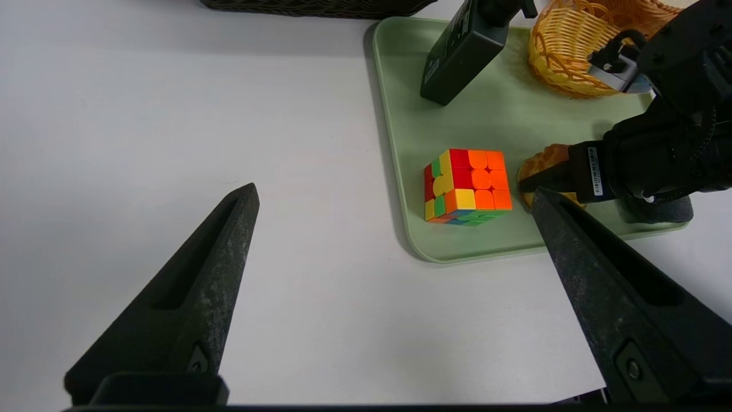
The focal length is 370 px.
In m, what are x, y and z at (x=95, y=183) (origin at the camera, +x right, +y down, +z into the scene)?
(-0.213, -0.020, 0.288)

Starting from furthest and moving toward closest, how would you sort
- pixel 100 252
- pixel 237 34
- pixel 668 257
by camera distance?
pixel 668 257 → pixel 237 34 → pixel 100 252

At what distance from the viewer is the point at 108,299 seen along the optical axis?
10.63 inches

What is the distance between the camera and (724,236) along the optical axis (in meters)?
0.463

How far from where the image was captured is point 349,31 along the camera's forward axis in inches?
15.44

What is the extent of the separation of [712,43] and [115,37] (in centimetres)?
43.9

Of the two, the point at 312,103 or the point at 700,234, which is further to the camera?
the point at 700,234

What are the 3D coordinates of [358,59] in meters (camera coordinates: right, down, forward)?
(-0.007, -0.156, 0.386)

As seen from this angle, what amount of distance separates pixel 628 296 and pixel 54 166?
1.199 feet

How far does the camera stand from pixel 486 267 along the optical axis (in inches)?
14.23

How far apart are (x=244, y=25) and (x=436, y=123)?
215mm

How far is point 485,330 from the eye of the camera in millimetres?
343

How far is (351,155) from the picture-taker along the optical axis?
0.354 metres

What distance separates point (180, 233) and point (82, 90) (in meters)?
0.147

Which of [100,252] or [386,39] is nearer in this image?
[100,252]

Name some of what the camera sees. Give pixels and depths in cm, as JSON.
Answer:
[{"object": "small oval yellow wicker basket", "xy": [572, 52], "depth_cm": 45.3}]

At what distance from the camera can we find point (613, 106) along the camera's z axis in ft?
1.547

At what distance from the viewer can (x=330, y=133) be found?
355mm
